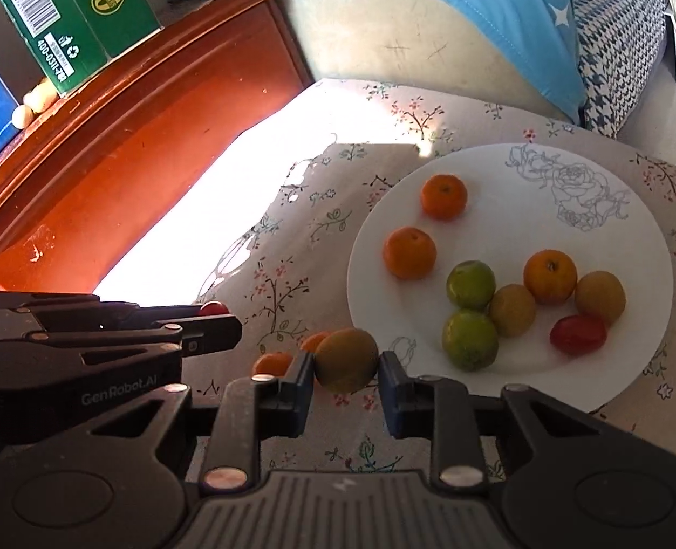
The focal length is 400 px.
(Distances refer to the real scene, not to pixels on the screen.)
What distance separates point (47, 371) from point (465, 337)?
178mm

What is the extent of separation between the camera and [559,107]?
0.285m

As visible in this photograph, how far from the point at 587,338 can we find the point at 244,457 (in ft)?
0.581

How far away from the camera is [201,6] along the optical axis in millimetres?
317

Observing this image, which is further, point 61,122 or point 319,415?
point 61,122

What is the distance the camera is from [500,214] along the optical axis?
9.95 inches

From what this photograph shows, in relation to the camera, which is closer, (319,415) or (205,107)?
(319,415)

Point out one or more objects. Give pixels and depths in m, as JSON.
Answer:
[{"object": "red tomato", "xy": [578, 334], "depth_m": 0.174}, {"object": "red-brown wooden cabinet", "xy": [133, 130], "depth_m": 0.348}, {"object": "white plate", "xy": [635, 351], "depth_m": 0.162}, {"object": "yellow-brown fruit", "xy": [347, 359], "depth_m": 0.138}]

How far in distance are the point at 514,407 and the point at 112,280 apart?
1.317 ft

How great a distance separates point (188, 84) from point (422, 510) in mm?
428

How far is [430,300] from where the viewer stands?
0.771 feet

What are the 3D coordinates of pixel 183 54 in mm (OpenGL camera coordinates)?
(-158, 223, -343)

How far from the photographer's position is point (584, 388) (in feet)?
0.543

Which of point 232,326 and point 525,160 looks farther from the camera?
point 525,160

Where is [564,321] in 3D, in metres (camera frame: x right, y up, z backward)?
(0.116, -0.024, -0.181)

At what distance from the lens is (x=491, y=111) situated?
0.310 meters

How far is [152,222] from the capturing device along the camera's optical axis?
0.409m

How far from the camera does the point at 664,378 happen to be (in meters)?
0.159
